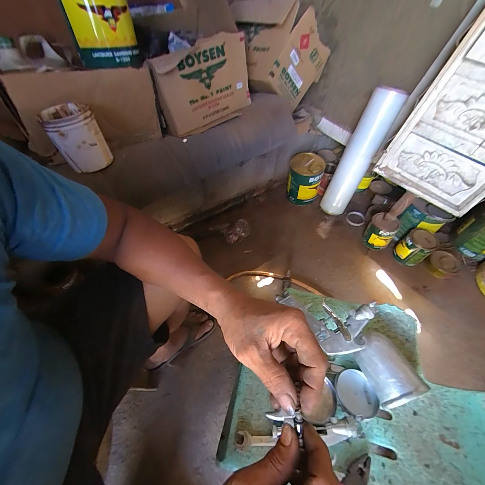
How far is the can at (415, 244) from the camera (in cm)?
92.8
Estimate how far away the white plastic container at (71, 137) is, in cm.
57.3
